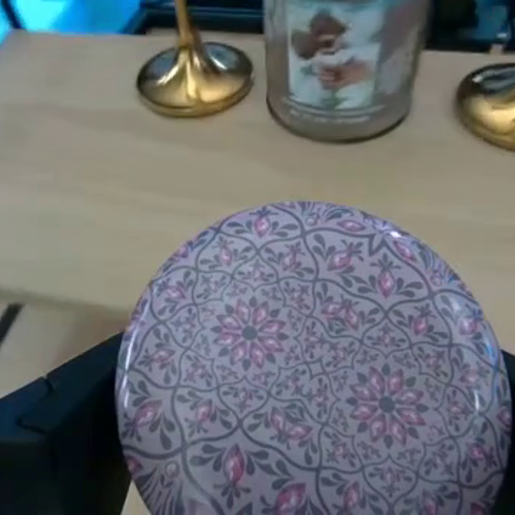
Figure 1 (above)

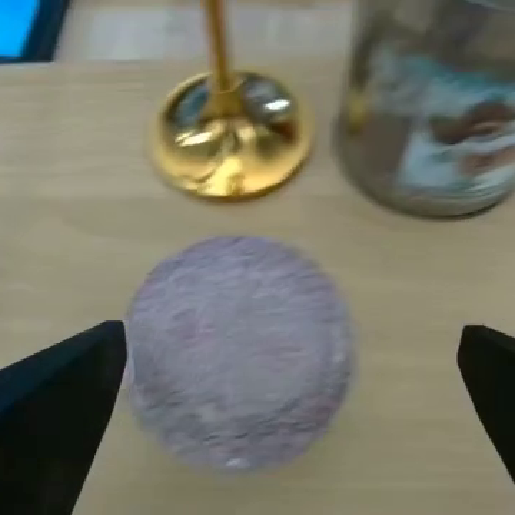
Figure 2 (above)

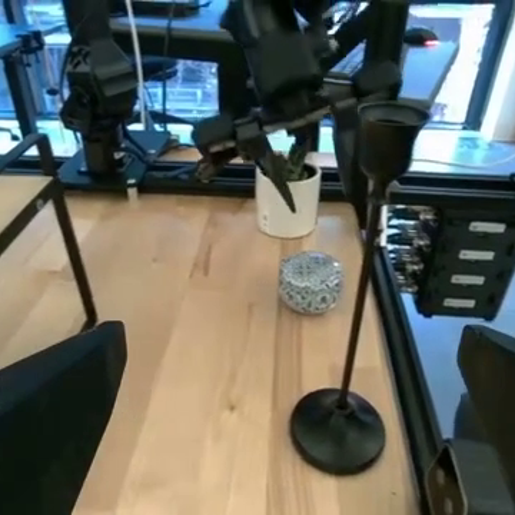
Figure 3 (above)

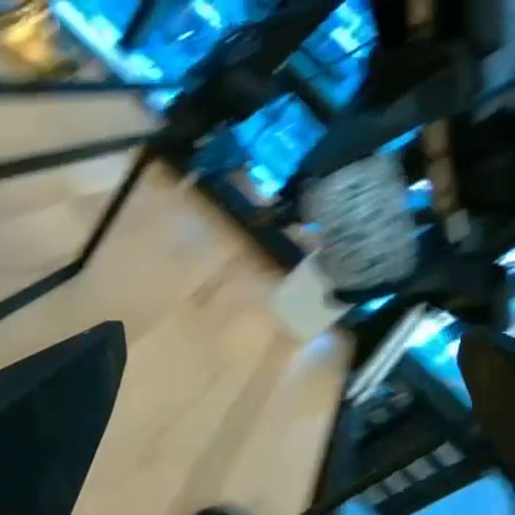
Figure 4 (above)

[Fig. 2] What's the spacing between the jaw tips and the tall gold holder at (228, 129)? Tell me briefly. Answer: 10.0 centimetres from the fingertips.
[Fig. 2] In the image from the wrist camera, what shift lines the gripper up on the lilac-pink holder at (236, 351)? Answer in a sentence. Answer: You'd go 1.3 centimetres to the left and 0.5 centimetres down.
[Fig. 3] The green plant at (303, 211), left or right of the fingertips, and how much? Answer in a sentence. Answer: It's 5.5 centimetres to the right.
